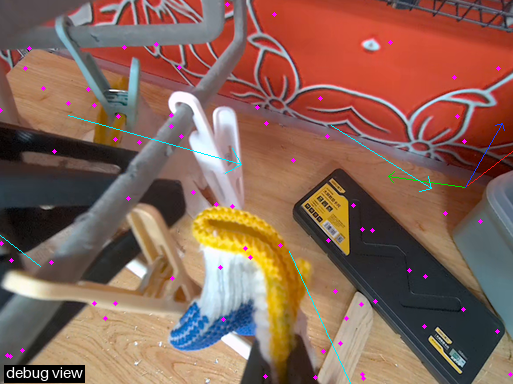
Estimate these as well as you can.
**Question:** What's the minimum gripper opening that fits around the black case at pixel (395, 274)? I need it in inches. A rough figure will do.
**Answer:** 4 inches

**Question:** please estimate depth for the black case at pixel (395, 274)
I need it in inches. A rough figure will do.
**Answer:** 13 inches

